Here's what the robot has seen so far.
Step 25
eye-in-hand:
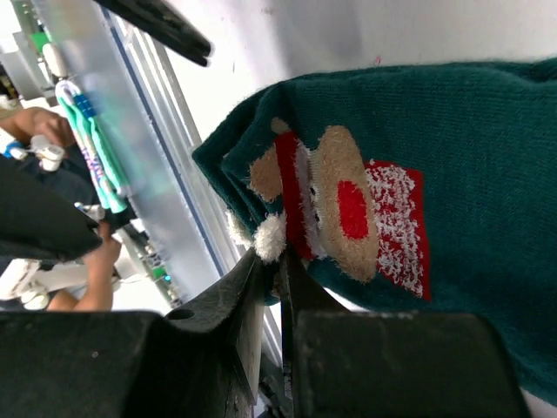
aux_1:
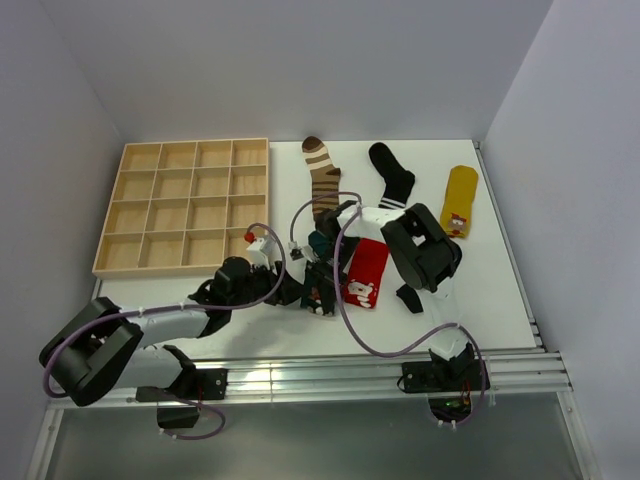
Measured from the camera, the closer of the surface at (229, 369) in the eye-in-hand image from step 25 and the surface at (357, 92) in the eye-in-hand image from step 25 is the surface at (229, 369) in the eye-in-hand image from step 25.
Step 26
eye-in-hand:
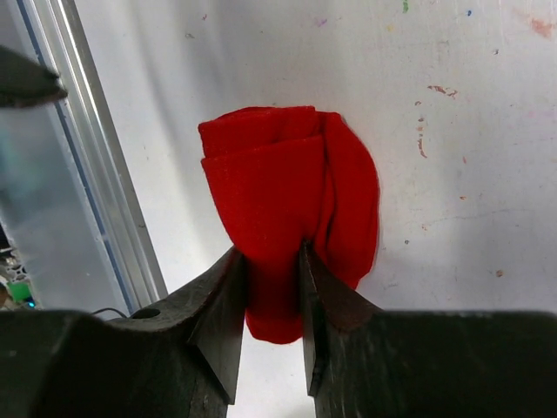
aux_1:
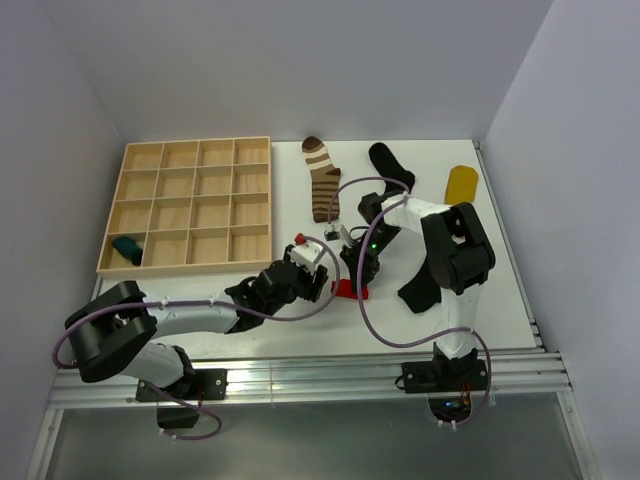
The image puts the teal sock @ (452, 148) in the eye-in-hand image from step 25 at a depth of 7.4 centimetres.
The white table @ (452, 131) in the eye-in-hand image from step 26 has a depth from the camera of 10.8 centimetres.
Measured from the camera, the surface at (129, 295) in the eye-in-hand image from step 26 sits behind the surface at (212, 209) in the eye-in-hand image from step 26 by 12.5 centimetres.
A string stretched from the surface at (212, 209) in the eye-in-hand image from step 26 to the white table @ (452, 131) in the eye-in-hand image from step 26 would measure 13.8 centimetres.
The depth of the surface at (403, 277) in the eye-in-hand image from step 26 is 13.7 centimetres.
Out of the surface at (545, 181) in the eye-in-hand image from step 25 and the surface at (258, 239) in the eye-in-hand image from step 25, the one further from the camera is the surface at (258, 239) in the eye-in-hand image from step 25.
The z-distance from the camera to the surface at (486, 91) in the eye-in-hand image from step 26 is 9.9 centimetres.
